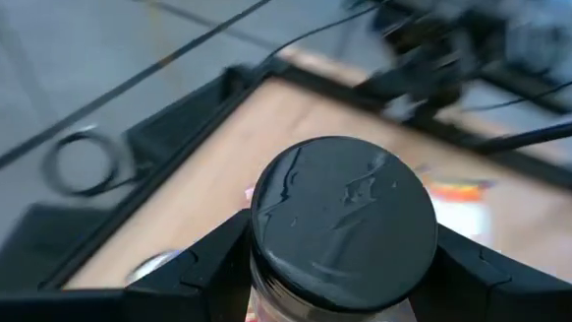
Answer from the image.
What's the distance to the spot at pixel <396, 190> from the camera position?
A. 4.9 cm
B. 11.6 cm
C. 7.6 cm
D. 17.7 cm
C
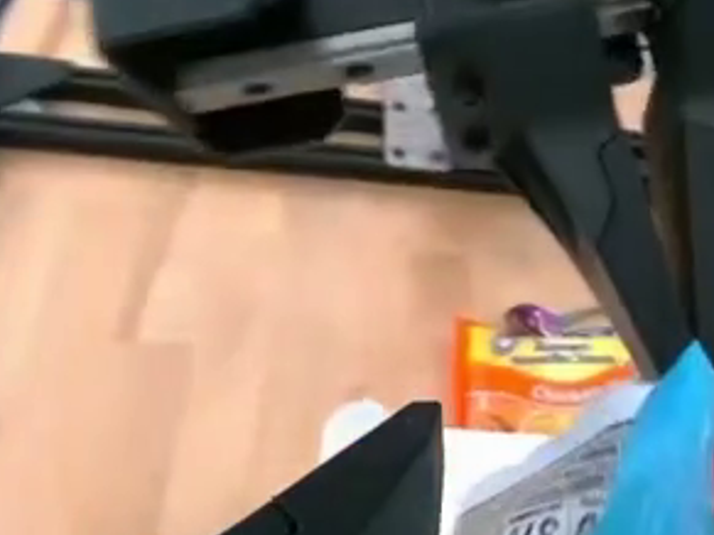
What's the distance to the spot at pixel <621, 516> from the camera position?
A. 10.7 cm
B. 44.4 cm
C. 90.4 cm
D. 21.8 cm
A
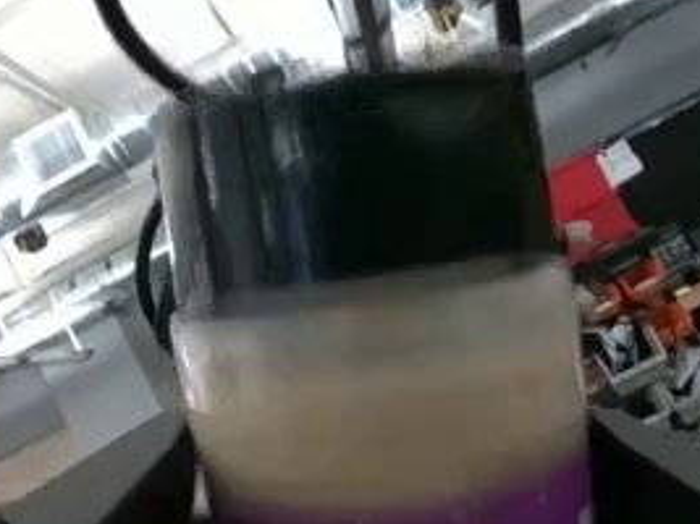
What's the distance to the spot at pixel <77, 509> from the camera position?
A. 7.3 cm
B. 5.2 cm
A
